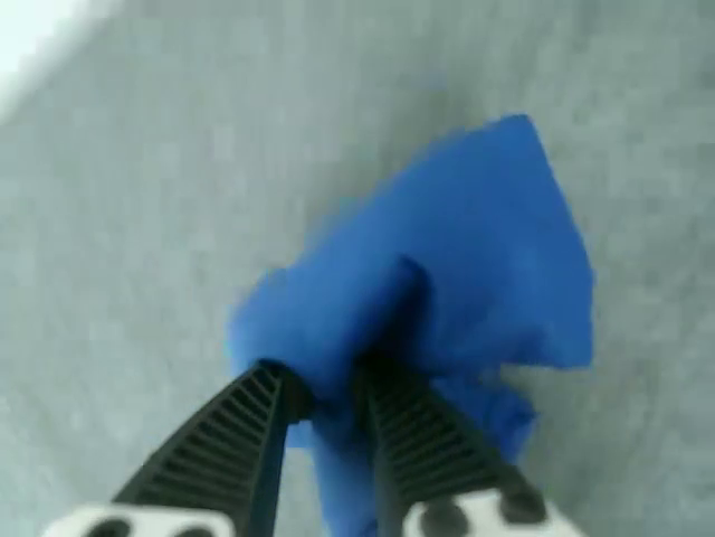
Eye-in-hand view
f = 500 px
How much distance separates the camera from the spot at <637, 304>, in centimeters? A rough figure will do.
Answer: Approx. 23 cm.
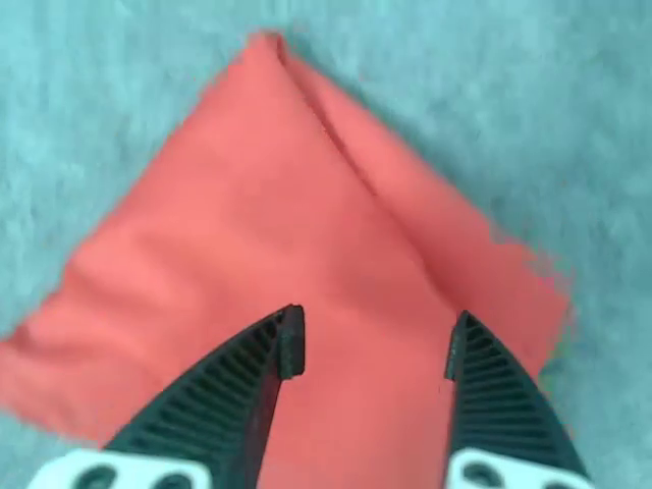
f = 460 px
How much distance separates the camera from the spot at <481, 278>, in centimeters? A rough figure will do.
Answer: Approx. 18 cm.
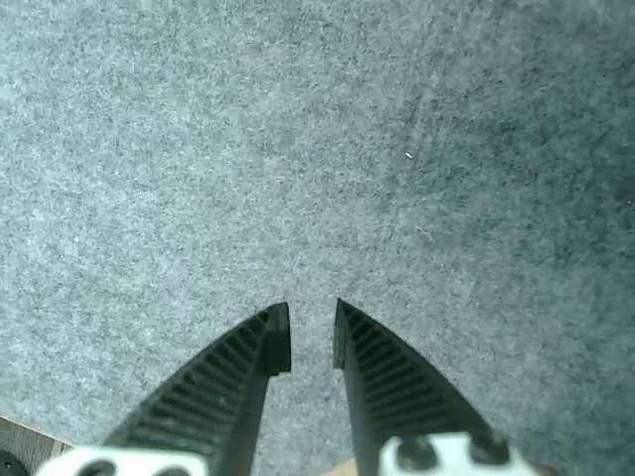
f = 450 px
How much distance separates the camera from the spot at <339, 132>, in centimeters? A rough figure will do.
Answer: Approx. 22 cm.
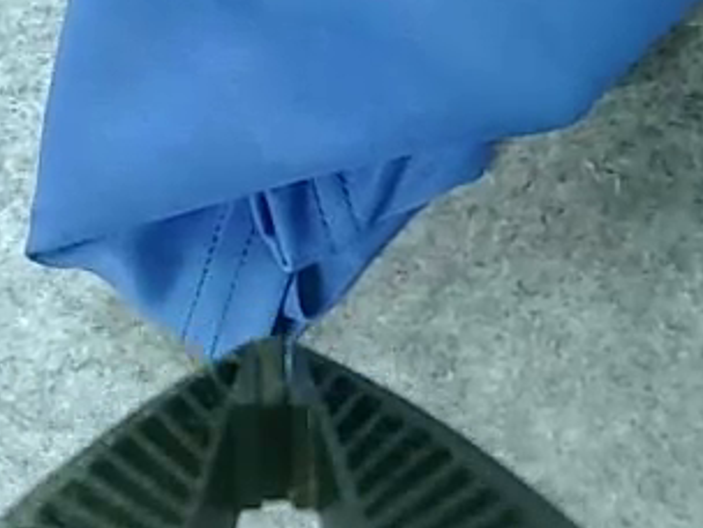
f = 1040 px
How much distance separates the camera from the spot at <156, 380>, in centimeters? A rough figure will do.
Answer: Approx. 24 cm.
